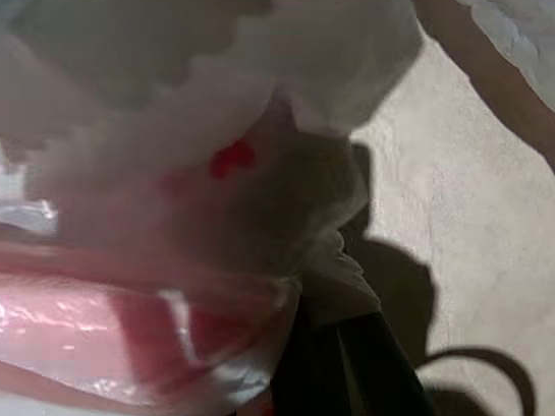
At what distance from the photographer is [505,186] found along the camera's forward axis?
344 mm

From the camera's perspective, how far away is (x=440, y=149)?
34.6cm

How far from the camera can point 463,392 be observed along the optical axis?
0.34m

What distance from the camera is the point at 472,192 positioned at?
34.5 cm

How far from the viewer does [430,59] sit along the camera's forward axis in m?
0.35

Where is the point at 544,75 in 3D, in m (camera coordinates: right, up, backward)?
(0.099, 0.049, -0.257)

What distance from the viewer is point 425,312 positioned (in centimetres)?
34.4

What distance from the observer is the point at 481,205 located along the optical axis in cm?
34.4

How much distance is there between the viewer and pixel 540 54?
0.25m

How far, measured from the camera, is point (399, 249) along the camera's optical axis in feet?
1.13

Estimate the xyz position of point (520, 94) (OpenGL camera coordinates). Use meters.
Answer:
(0.121, 0.056, -0.345)

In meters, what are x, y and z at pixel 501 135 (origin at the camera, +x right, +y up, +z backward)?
(0.112, 0.036, -0.345)
